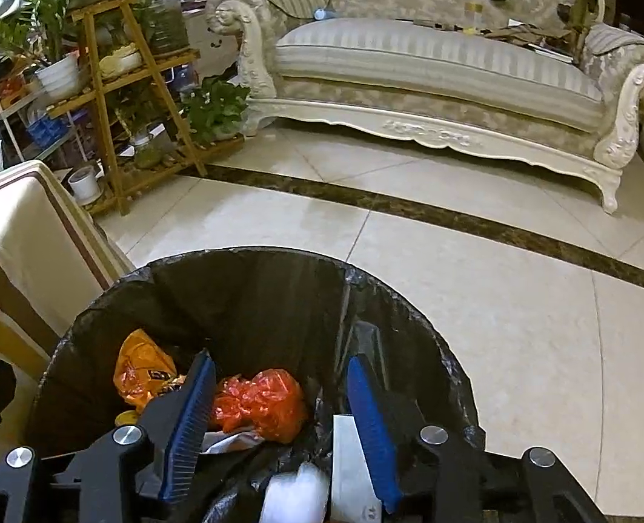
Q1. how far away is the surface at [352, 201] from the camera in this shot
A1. 1227 mm, roughly.

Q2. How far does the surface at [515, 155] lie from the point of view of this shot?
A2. Close to 1220 mm.

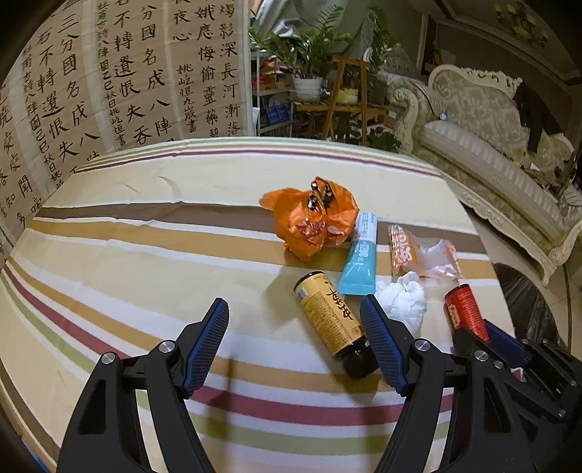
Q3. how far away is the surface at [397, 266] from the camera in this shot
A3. 149 mm, roughly.

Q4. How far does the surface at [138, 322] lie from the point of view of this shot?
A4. Close to 127 mm.

